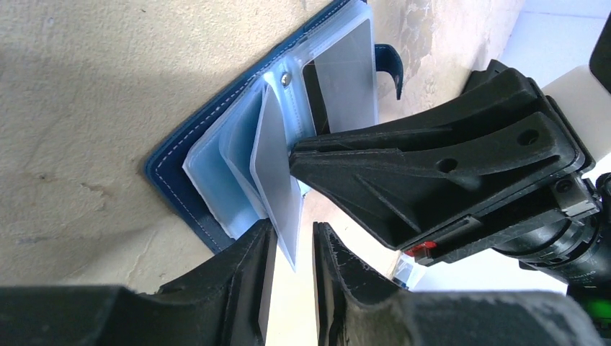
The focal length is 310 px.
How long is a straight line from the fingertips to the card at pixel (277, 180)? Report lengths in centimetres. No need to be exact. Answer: 2 centimetres
